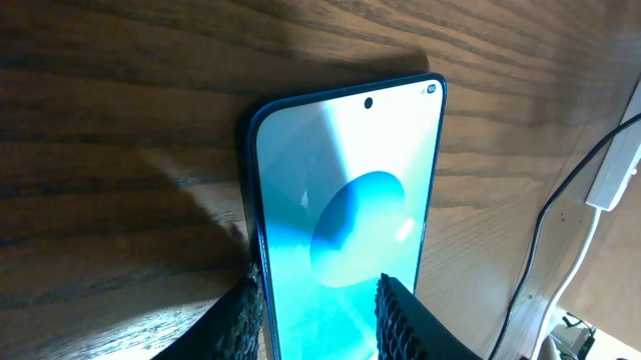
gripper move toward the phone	Right by 0.5 centimetres, then up by 4.1 centimetres, then forward by 1.5 centimetres
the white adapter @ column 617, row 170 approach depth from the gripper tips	27.1 centimetres
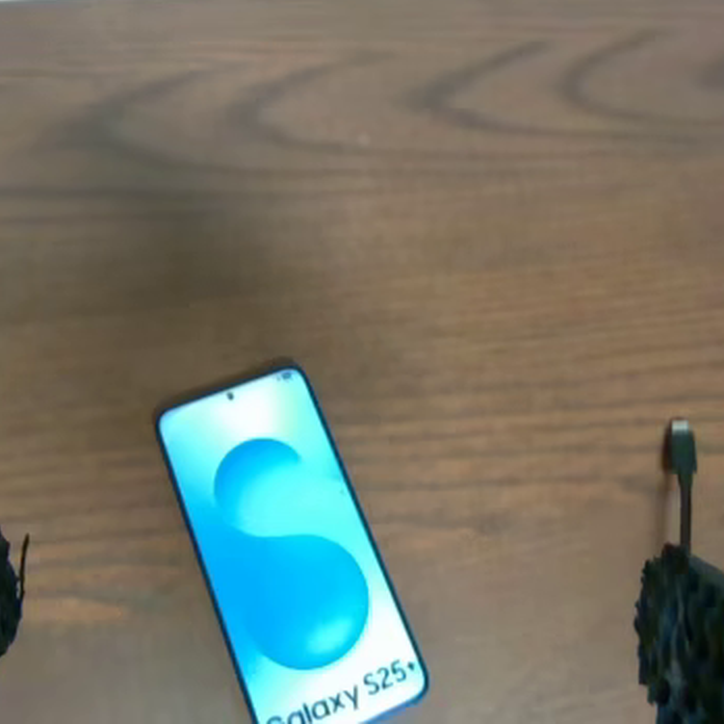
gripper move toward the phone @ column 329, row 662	Right by 0.1 centimetres, then down by 17.1 centimetres, then forward by 12.6 centimetres
